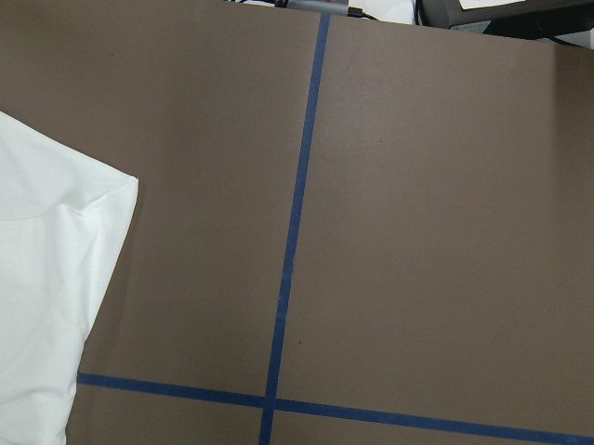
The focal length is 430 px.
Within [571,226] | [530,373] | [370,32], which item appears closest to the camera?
[530,373]

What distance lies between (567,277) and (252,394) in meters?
0.323

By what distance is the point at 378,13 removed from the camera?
572mm

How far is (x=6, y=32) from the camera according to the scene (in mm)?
451

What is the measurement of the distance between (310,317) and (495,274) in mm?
185

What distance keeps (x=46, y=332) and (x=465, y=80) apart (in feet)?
1.565

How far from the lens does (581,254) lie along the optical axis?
42.3 centimetres

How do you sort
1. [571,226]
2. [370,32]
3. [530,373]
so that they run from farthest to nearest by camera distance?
[370,32] → [571,226] → [530,373]

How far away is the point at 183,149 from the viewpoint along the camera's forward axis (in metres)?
0.434

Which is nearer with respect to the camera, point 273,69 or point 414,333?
point 414,333

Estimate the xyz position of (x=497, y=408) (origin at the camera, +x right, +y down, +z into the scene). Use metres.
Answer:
(0.185, 0.171, 0.396)

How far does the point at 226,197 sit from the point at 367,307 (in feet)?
0.572

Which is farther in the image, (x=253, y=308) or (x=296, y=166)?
(x=296, y=166)

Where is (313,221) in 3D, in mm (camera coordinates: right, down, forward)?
(16, -1, 423)

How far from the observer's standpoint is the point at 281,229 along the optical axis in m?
0.421

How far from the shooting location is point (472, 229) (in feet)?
1.394

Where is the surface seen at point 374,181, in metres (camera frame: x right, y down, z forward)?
(0.077, -0.041, 0.431)

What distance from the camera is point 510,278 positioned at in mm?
417

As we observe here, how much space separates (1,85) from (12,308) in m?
0.229

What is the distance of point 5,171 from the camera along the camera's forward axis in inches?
16.72

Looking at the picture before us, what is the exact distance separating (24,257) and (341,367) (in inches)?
12.48

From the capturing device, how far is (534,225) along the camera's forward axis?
1.401ft
